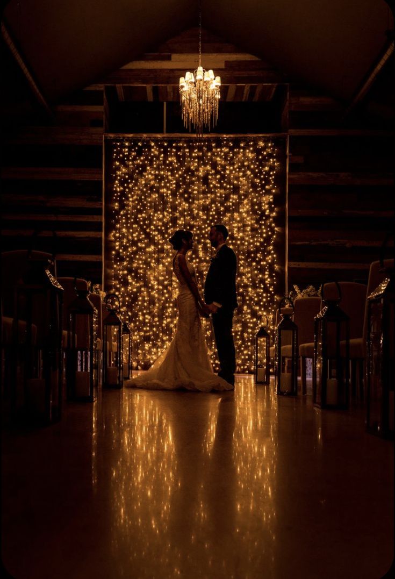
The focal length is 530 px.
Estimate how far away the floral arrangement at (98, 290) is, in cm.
759.0
